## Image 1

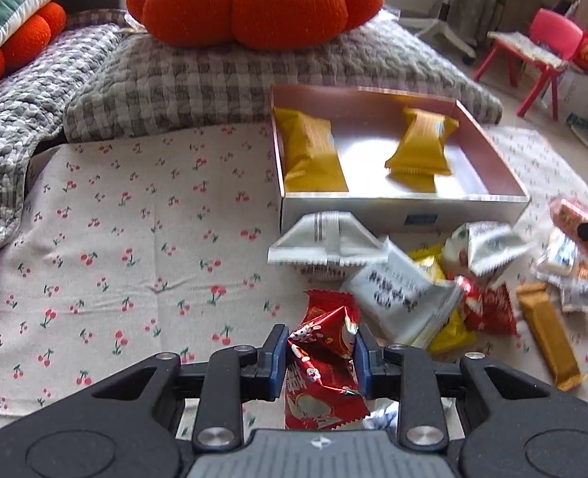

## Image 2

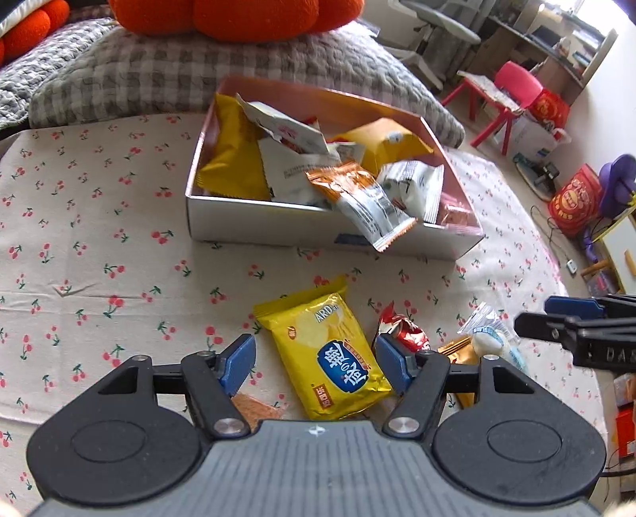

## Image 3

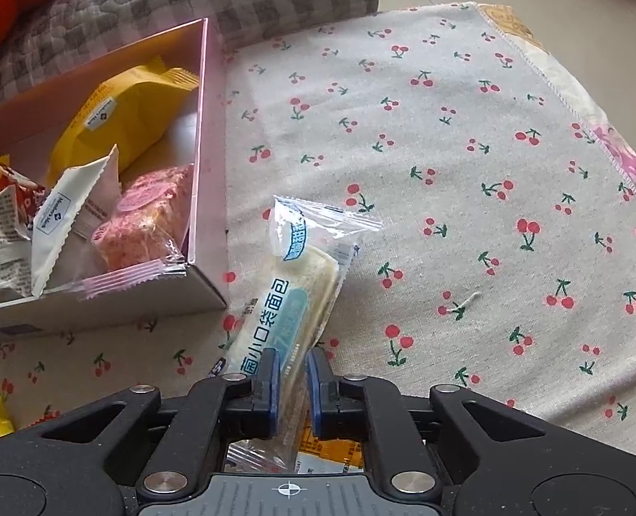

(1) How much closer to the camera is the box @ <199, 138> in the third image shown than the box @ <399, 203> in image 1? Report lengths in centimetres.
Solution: 9.3
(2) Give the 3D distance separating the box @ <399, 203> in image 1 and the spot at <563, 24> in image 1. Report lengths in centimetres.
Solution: 166.0
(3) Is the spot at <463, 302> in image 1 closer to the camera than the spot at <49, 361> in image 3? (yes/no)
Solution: No.
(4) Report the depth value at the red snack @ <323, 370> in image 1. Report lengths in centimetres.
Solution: 12.3
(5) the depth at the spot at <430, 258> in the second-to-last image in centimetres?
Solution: 26.6
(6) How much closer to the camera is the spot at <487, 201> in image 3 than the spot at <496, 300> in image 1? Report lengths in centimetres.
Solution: 3.4
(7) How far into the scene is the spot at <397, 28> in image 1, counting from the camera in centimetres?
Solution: 55.6
